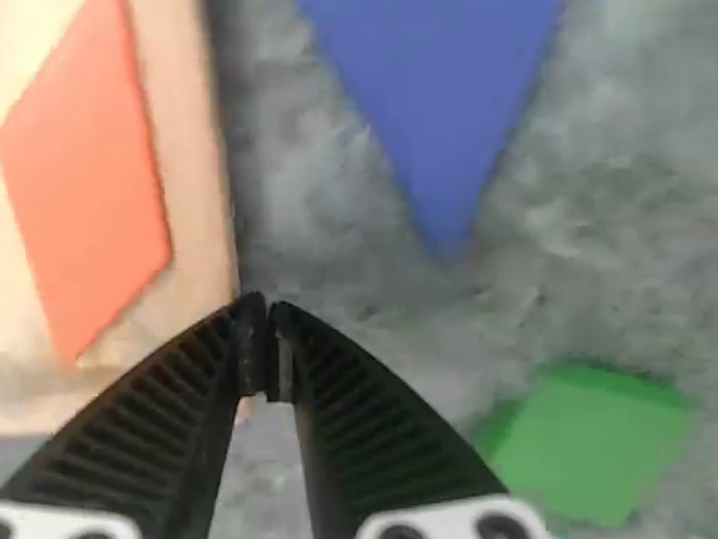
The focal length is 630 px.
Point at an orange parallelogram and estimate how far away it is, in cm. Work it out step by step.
Pixel: (83, 181)
Edges: (4, 180), (153, 153)
Span in pixels = sqrt((153 - 4)^2 + (180 - 153)^2) = 151 px
True span ≈ 2.9 cm
Depth = focal length * true span / span in pixels = 630 * 2.9 / 151 = 12.1 cm
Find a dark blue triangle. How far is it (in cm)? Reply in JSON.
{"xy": [426, 37], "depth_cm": 10.2}
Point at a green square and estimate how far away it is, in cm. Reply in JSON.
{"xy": [587, 443], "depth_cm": 13.5}
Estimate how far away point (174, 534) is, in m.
0.080
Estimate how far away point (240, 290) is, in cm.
12.8
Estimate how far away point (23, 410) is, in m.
0.139
